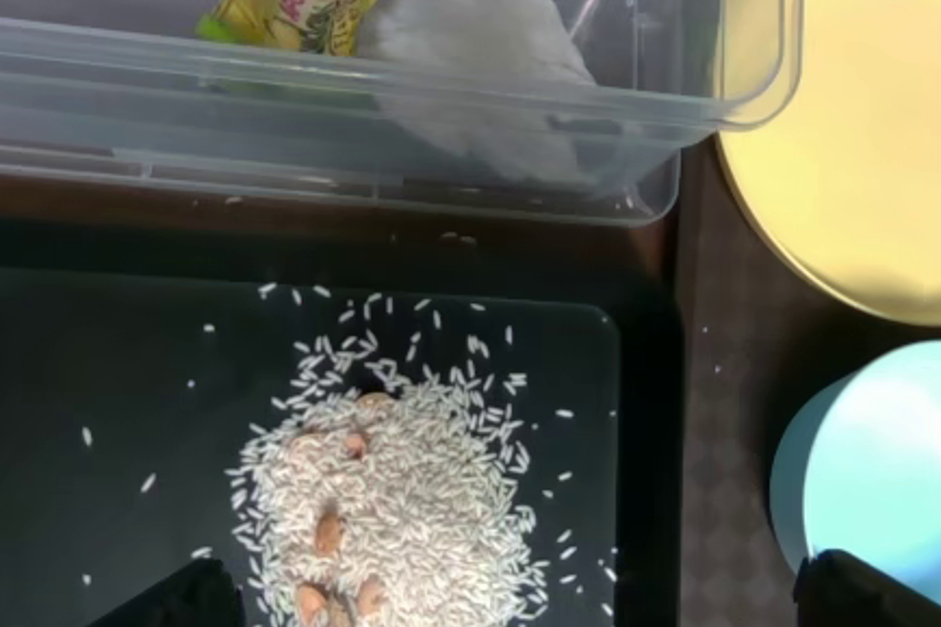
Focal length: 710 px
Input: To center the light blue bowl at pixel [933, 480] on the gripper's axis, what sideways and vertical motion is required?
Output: right 7 in, then down 4 in
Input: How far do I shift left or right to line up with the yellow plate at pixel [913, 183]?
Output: right 7 in
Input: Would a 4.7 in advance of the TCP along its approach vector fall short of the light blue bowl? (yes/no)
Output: yes
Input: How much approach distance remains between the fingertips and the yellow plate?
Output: 9 in
